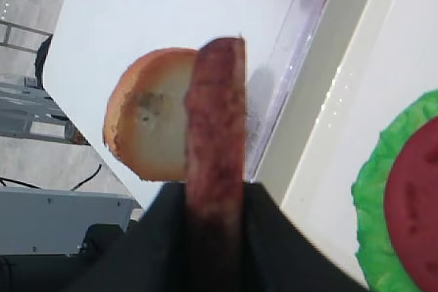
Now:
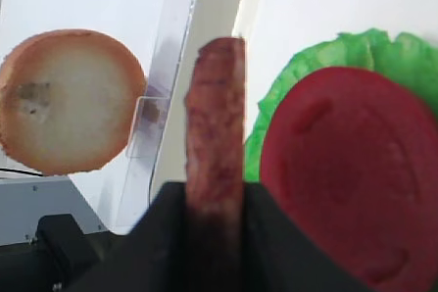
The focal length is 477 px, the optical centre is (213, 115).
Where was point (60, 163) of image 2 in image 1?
[157, 169]
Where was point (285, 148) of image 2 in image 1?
[416, 173]
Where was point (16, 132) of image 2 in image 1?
[129, 136]
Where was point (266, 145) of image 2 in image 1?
[393, 173]
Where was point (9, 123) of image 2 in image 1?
[125, 127]
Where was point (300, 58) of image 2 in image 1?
[431, 96]
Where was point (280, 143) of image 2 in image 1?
[410, 168]
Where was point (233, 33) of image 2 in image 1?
[338, 69]
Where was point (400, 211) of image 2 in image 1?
out of view
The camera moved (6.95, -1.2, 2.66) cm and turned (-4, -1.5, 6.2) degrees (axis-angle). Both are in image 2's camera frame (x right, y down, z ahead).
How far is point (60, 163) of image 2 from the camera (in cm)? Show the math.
In image 1: (157, 169)
Lens distortion: small
Without the rotation = (157, 169) rotated by (4, 1.5, -6.2) degrees = (174, 140)
Parallax in x = 174 - 60 = 114 px
Pixels from centre = 174 - 213 = -39 px
Depth = (focal length * move right - pixels from centre * move ahead) / parallax = (477 * 6.95 - (-39) * 2.66) / 114 = (3315.15 - (-103.74)) / 114 = 3418.89 / 114 = 30.0 cm
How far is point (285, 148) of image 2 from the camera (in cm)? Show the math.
In image 1: (416, 173)
Lens distortion: small
Without the rotation = (416, 173) rotated by (4, 1.5, -6.2) degrees = (433, 117)
Parallax in x = 433 - 285 = 148 px
Pixels from centre = 433 - 213 = 220 px
Depth = (focal length * move right - pixels from centre * move ahead) / parallax = (477 * 6.95 - 220 * 2.66) / 148 = (3315.15 - 585.2) / 148 = 2729.95 / 148 = 18.4 cm
